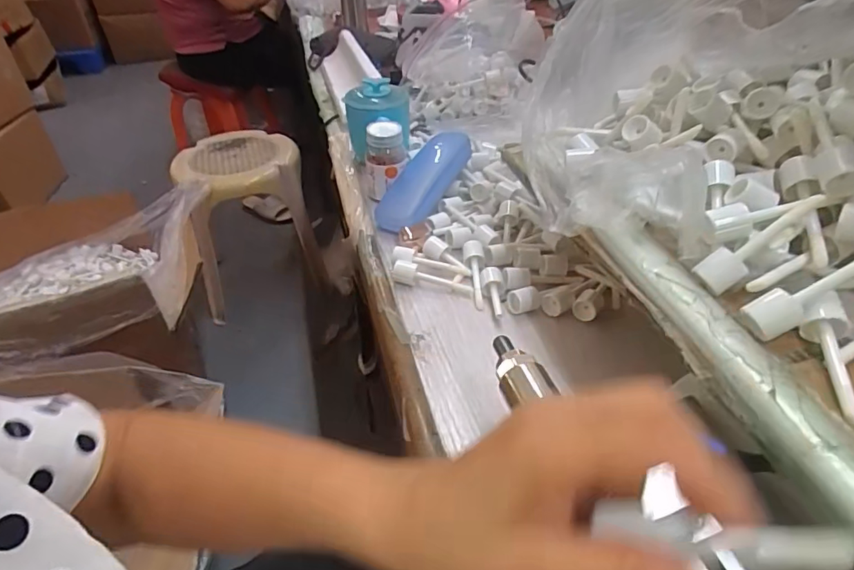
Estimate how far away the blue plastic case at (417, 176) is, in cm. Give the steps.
Edge pixels: (464, 133), (384, 231)
Physical size ≈ 14.0 cm
Apparent size = √((464 - 384)² + (231 - 133)²) = 127 px
Focal length ≈ 510 px
Distance from the camera = focal length × physical size / apparent size = 510 × 14.0 / 127 = 56.2 cm
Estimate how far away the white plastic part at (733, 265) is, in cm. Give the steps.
Edge pixels: (703, 283), (825, 196)
Physical size ≈ 8.5 cm
Apparent size = √((825 - 703)² + (283 - 196)²) = 150 px
Distance from the camera = focal length × physical size / apparent size = 510 × 8.5 / 150 = 28.9 cm
